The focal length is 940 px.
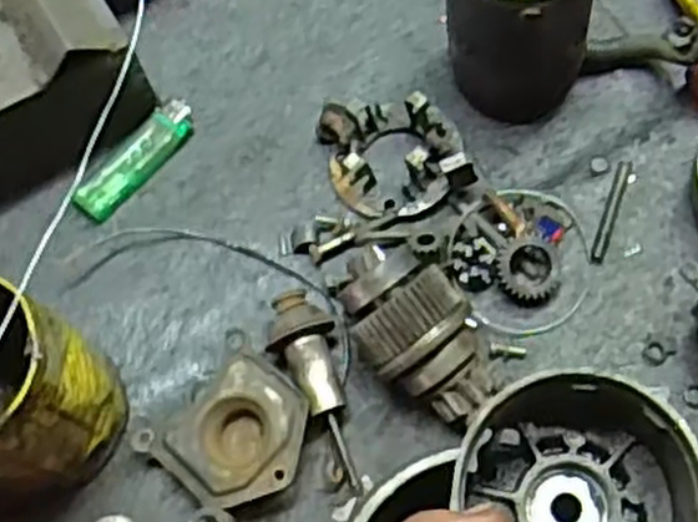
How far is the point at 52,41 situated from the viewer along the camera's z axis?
0.466 m

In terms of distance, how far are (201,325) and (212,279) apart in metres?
0.025

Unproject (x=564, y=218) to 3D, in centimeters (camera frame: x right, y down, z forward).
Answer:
(11.6, -2.3, 49.8)

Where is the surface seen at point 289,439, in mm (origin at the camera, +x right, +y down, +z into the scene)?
(-27, 83, 452)

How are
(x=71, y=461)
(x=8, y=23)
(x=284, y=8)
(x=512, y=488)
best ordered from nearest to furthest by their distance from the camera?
(x=512, y=488) < (x=71, y=461) < (x=8, y=23) < (x=284, y=8)

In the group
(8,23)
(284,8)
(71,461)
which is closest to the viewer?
(71,461)

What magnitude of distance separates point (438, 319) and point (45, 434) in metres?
0.173

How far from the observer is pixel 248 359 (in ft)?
1.525

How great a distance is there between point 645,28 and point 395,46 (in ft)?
0.492

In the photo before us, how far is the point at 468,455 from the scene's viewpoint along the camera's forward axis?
11.77 inches

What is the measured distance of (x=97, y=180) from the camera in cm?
52.2

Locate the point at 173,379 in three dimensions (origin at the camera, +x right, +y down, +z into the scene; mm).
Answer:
(-87, 59, 490)

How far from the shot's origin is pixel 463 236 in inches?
19.49

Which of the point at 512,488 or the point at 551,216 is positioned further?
the point at 551,216

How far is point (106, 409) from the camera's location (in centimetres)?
46.1

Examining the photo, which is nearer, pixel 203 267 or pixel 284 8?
pixel 203 267

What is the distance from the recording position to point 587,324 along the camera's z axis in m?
0.479

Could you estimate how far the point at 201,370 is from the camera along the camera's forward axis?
49.1 cm

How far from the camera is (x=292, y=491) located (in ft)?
1.518

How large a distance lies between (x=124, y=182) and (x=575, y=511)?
311mm

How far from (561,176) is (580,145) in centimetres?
2.1

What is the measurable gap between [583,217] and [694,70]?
4.17 inches

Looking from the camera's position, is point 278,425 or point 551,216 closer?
point 278,425
